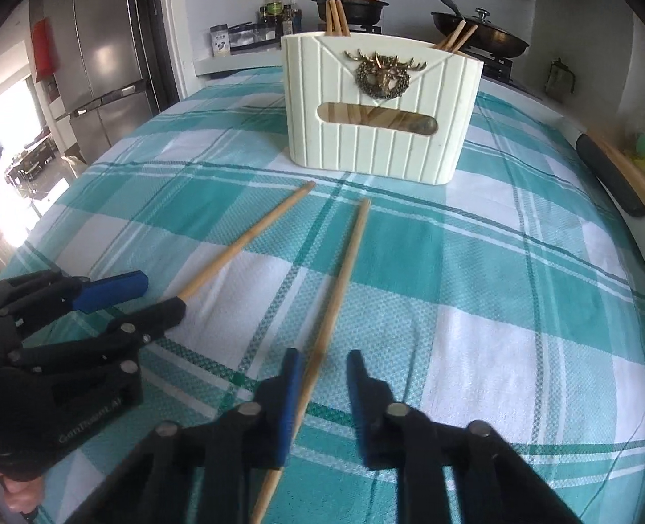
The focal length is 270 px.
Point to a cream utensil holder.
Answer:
[371,140]

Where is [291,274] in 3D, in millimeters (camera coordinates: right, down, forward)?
(-19, 8, 166)

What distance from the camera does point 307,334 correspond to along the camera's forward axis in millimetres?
142

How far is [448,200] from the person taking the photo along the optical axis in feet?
0.709

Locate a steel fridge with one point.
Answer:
[100, 55]

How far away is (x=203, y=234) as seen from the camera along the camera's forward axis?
193 mm

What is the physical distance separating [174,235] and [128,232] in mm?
57

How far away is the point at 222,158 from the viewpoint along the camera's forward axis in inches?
10.44

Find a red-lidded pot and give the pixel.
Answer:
[353,2]

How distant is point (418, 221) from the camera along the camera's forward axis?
0.648 feet

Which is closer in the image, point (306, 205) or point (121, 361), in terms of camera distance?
point (121, 361)

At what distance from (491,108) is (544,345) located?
1.776 feet

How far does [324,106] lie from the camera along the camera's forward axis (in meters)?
0.194

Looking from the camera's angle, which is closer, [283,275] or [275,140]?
[283,275]

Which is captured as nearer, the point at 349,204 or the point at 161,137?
the point at 349,204

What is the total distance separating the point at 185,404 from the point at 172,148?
0.318 meters

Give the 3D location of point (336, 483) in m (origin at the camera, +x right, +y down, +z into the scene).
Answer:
(0.006, 0.098, 0.093)

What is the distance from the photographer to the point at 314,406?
0.118 meters

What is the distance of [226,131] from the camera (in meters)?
0.312

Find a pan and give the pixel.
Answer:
[482, 30]

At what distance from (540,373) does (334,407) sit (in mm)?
130
